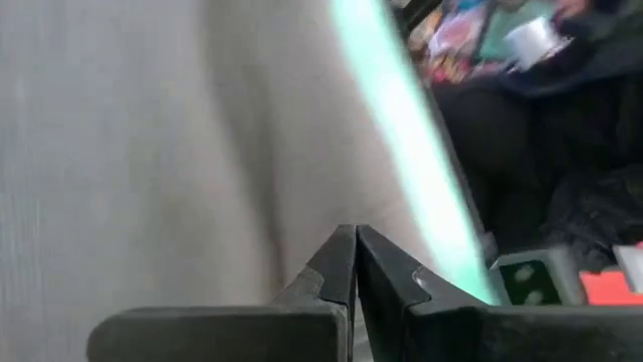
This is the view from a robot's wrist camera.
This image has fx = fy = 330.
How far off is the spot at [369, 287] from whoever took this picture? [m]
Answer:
0.084 meters
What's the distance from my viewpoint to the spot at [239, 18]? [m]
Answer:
0.212 meters
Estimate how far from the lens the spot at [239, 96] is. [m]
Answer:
0.192 meters
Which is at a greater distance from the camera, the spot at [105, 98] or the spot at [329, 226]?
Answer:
the spot at [329, 226]
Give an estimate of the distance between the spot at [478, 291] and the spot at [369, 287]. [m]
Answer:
0.208 meters
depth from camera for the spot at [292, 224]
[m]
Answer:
0.184 meters
